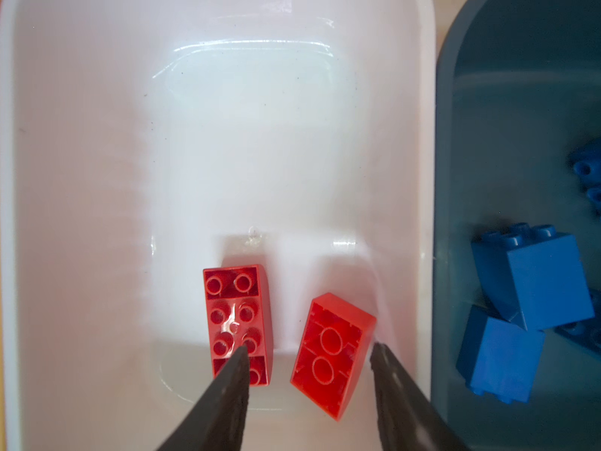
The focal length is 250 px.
**how to center the jaws on the white tub at 102,195? left or right, up or down, how much
Use centimeters.**
left 10.8 centimetres; up 3.6 centimetres

**How far off is the studded red brick at 236,312 from the hand's fingertips (centimeters)?**
6.0 centimetres

**What's the approach distance from the fingertips to the white tub at 102,195 (centimeters)?**
6.3 centimetres

**The upturned red brick at 330,351 — how far ahead of the fingertips along the approach axis (centimeters)?**
2.7 centimetres

**My fingers vs the upturned red brick at 330,351: how far apart, left to right (centimeters)?**
right 1.2 centimetres

